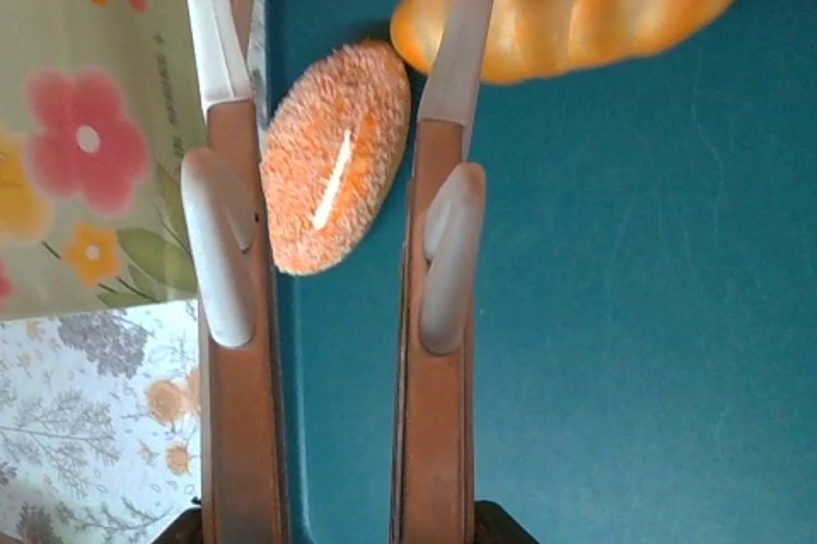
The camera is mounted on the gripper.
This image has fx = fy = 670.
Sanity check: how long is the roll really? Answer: 11.6 cm
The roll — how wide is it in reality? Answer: 6.0 cm
